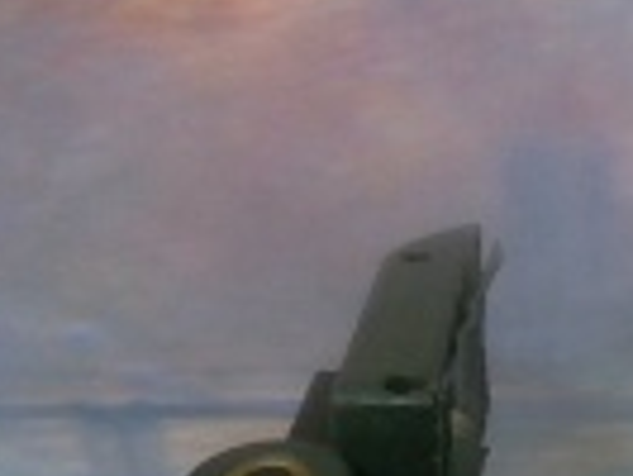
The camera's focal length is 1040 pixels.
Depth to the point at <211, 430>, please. About 6.0 inches.
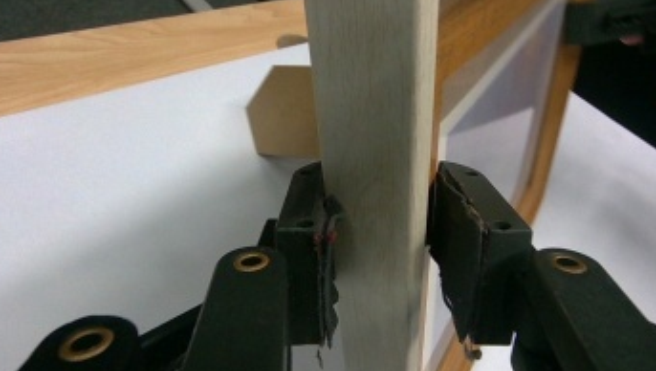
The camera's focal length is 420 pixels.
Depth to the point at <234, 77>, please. About 13.0 inches.
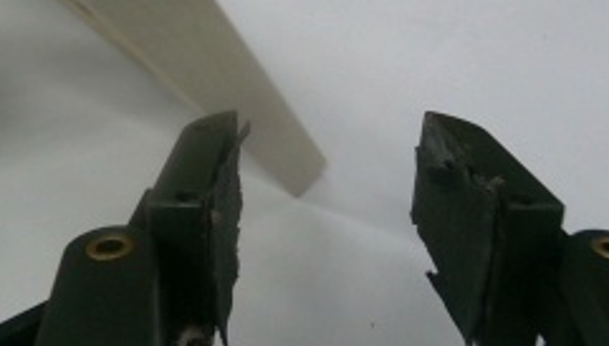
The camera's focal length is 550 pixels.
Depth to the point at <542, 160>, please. About 8.5 inches.
